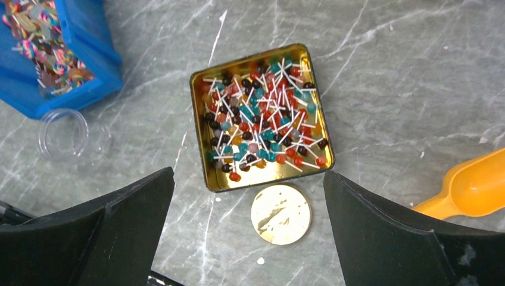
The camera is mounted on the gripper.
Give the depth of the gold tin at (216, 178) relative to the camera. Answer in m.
0.374 meters
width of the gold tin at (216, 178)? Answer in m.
0.180 meters
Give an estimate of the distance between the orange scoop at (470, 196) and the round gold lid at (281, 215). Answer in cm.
23.2 centimeters
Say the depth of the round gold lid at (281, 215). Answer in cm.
35.7 centimeters
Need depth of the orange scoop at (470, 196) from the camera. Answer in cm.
30.7 centimeters
